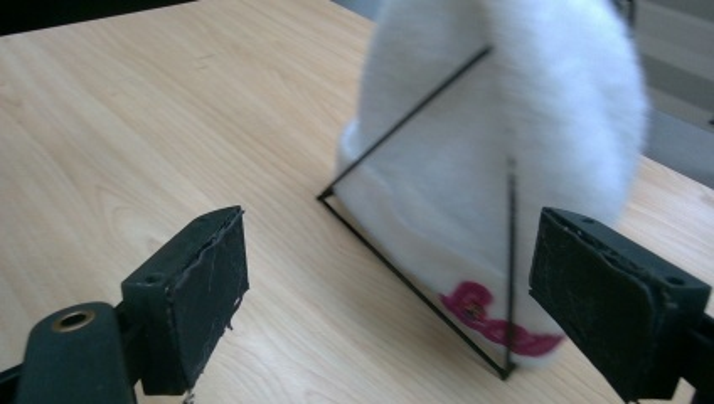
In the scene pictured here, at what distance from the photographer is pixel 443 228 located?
0.727 feet

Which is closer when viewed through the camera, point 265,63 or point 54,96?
point 54,96

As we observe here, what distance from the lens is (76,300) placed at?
226 mm

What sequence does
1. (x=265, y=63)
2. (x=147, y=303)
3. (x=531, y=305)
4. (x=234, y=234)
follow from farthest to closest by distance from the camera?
(x=265, y=63) > (x=531, y=305) > (x=234, y=234) > (x=147, y=303)

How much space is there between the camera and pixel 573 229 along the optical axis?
3.08 inches

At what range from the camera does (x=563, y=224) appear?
8.1cm

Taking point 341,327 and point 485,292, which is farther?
point 341,327

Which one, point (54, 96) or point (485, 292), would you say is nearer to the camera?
point (485, 292)

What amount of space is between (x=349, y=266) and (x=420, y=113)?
127mm

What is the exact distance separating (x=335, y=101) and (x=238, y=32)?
19.7 cm

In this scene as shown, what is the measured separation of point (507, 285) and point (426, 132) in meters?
0.09

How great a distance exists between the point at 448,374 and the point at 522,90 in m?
0.18

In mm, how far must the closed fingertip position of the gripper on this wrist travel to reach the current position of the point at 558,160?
86

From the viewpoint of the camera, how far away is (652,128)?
5.659 ft

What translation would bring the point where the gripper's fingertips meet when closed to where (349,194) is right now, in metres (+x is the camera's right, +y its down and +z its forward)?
(-0.014, -0.012, 0.168)

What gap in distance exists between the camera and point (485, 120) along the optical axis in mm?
175

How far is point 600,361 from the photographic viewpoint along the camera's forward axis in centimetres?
7.1

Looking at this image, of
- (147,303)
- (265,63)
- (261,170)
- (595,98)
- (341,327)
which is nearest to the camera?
(147,303)

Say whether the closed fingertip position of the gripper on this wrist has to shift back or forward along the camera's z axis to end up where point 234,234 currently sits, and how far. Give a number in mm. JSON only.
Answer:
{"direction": "back", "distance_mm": 26}

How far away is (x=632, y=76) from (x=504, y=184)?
2.63 inches

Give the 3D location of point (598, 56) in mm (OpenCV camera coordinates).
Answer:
(92, -55, 139)

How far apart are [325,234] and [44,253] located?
19.1 cm

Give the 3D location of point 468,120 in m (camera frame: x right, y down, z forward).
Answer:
(0.056, -0.040, 0.182)

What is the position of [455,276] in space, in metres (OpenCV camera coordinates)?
(0.061, 0.046, 0.224)

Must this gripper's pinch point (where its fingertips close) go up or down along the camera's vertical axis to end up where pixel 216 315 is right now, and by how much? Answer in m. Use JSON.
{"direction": "down", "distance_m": 0.018}

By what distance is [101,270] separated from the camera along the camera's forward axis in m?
0.24

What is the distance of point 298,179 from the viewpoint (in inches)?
12.82
